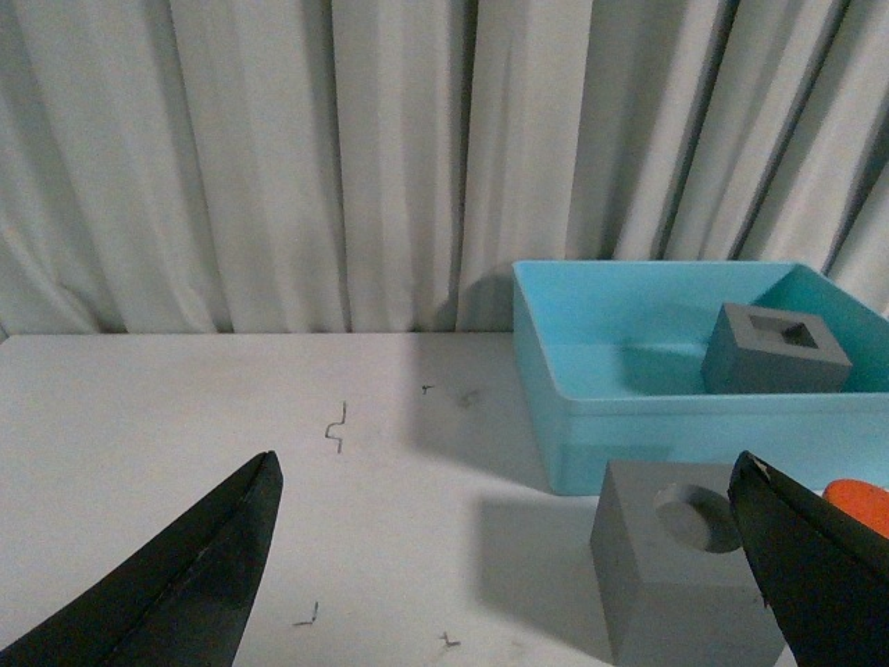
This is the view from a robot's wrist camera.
Input: Does reaching the square-recess gray cube at 764,350 mean moving the hand left or right?
A: right
B: left
Output: A
Input: Along the gripper's pointing direction, how far is the fingertip plane from the square-recess gray cube at 764,350?
A: 54.9 inches
B: 114.2 inches
C: 26.4 inches
D: 12.7 inches
Output: D
